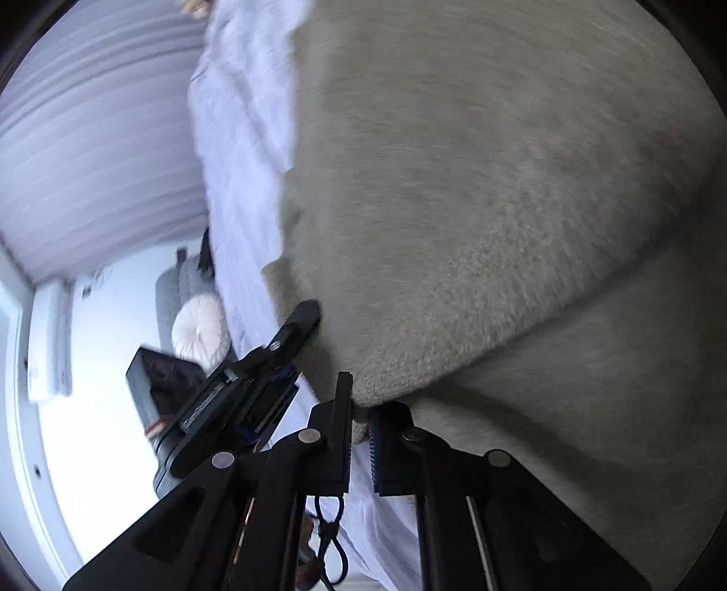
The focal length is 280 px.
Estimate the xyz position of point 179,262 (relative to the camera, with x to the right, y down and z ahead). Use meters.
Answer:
(-1.313, -0.361, 1.756)

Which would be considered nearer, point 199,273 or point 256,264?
point 256,264

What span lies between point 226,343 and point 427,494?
132.1 centimetres

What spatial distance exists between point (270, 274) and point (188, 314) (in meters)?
1.263

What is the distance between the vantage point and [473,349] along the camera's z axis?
0.097m

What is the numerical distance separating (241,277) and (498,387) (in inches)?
22.67

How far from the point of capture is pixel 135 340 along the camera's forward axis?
1.385 m

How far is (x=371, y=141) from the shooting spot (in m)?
0.112

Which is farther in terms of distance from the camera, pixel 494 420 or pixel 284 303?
pixel 284 303

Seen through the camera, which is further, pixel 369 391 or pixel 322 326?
pixel 322 326

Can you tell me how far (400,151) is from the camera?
10.4 centimetres

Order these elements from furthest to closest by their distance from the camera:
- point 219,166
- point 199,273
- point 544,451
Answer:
point 199,273, point 219,166, point 544,451

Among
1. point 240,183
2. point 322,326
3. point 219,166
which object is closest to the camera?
point 322,326

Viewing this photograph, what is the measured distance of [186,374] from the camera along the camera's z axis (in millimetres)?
218

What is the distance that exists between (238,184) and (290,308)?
11.61 inches

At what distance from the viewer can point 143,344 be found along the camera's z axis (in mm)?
1390

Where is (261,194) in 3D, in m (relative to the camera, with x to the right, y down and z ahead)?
(-0.104, -0.129, 0.278)

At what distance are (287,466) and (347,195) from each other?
0.124 metres

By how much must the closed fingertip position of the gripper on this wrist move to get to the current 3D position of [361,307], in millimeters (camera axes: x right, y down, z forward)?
(2, -39, 20)

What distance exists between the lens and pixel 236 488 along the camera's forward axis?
60mm

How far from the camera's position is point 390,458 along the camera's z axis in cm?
7.5

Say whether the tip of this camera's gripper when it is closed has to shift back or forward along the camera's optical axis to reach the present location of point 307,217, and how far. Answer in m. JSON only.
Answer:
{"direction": "forward", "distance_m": 0.048}

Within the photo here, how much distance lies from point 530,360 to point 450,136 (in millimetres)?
88

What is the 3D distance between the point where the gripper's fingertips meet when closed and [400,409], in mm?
34

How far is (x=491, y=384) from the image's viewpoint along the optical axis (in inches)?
4.07

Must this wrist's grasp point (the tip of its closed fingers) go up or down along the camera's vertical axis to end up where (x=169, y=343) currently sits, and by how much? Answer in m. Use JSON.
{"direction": "down", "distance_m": 0.141}

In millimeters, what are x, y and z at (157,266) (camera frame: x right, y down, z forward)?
(-1475, -335, 1681)
